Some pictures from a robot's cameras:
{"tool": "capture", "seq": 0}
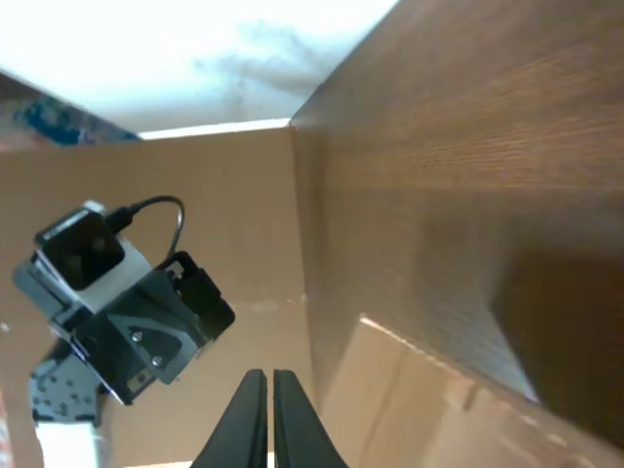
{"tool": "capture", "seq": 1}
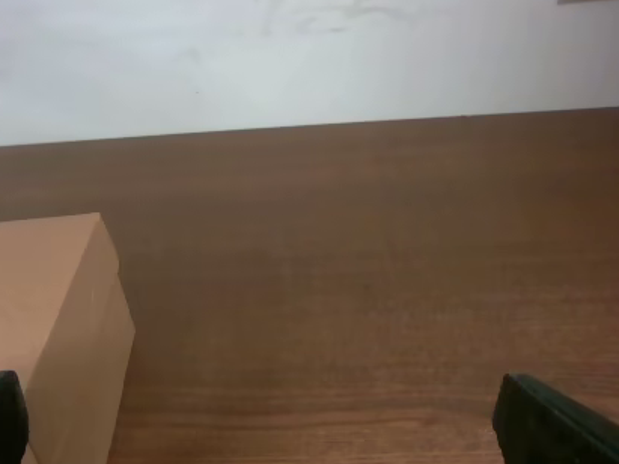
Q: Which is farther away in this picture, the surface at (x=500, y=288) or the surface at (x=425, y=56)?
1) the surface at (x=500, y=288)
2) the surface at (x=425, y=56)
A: 2) the surface at (x=425, y=56)
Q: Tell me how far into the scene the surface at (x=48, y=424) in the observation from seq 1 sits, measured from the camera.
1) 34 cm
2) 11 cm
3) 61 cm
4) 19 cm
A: 4) 19 cm
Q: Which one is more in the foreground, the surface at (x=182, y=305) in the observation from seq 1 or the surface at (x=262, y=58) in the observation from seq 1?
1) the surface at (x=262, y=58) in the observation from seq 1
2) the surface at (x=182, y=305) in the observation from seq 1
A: 2) the surface at (x=182, y=305) in the observation from seq 1
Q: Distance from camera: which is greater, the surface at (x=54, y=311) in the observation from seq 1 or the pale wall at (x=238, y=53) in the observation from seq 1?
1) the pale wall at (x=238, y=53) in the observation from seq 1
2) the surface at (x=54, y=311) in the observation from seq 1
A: 1) the pale wall at (x=238, y=53) in the observation from seq 1
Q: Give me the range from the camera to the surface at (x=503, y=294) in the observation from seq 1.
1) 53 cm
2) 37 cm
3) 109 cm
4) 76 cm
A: 2) 37 cm
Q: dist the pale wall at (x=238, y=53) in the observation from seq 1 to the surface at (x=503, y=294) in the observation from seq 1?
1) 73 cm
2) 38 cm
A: 2) 38 cm
